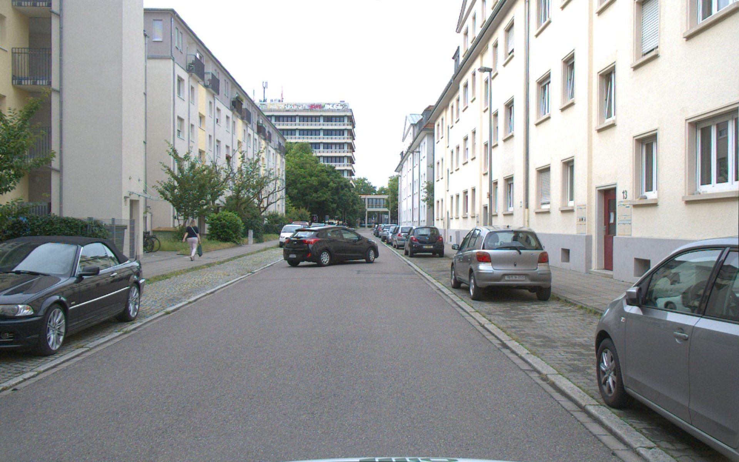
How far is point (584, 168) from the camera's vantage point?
59.0ft

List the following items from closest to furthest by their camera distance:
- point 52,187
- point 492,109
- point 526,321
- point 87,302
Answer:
point 87,302, point 526,321, point 52,187, point 492,109

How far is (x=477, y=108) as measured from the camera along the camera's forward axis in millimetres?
33351

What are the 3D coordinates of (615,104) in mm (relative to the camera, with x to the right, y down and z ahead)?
(6370, -3117, 16512)

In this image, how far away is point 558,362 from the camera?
7110 millimetres

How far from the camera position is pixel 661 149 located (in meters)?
13.4

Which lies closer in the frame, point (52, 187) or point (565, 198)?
point (565, 198)

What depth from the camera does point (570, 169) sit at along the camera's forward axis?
19856 millimetres

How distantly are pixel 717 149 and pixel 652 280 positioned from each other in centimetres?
967

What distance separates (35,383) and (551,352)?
5802 millimetres

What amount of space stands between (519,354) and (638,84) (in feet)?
30.9

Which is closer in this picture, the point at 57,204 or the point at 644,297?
the point at 644,297

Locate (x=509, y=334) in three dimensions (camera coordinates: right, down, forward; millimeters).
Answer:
(1893, 1448, 8823)

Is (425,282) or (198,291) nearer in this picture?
(198,291)

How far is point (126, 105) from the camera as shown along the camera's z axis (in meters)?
23.5

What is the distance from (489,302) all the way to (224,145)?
50.0 metres

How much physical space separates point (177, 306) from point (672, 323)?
9.90 meters

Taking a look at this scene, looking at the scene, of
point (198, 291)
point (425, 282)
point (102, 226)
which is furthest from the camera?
point (102, 226)

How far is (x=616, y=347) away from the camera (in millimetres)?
5355

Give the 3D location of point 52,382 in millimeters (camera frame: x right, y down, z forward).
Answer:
(-3330, 1519, 6399)

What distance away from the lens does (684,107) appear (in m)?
12.4

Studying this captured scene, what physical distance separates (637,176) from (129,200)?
59.7ft

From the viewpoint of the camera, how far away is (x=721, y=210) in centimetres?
1120
